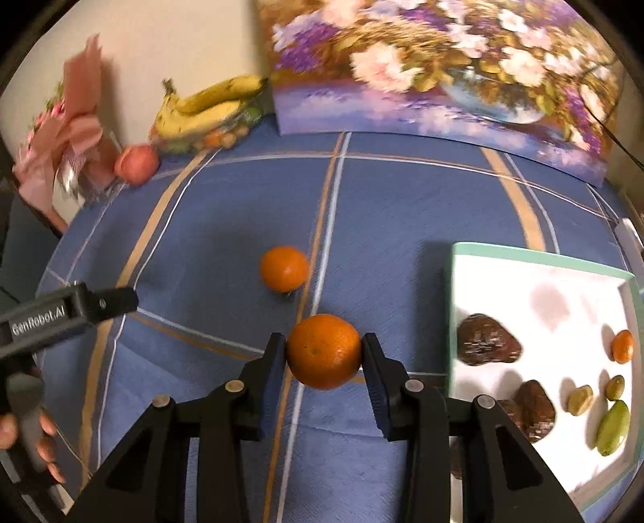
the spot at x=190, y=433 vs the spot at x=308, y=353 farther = the spot at x=308, y=353
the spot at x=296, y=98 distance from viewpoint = 27.5 cm
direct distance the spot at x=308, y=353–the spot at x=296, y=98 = 32.7 cm
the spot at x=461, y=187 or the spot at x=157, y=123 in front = the spot at x=461, y=187
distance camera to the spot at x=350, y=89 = 25.4 cm
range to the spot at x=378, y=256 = 19.4 cm
